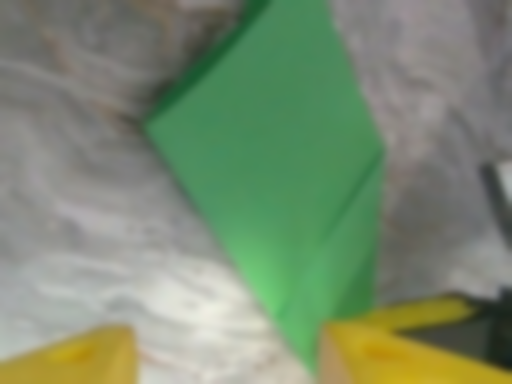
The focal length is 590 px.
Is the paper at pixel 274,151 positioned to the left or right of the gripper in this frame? right
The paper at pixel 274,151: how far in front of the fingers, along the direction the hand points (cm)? about 13.2 cm
